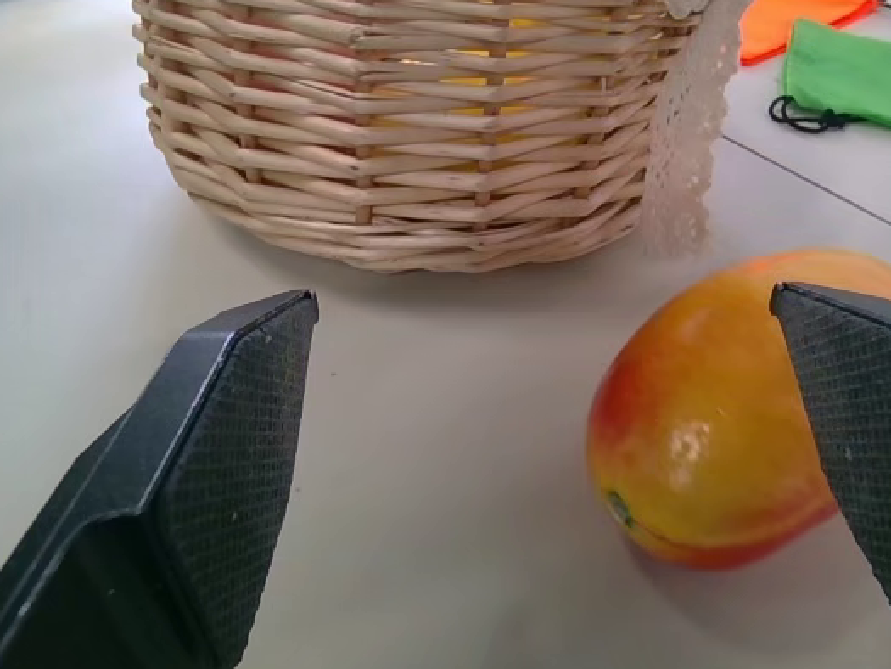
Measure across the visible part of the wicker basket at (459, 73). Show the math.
Real span ≈ 15.4 cm
Edge pixels: (148, 73), (664, 73)
Span in pixels = 664 - 148 = 516 px
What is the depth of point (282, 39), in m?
0.169
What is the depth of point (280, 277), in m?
0.220
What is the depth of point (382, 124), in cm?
17.4
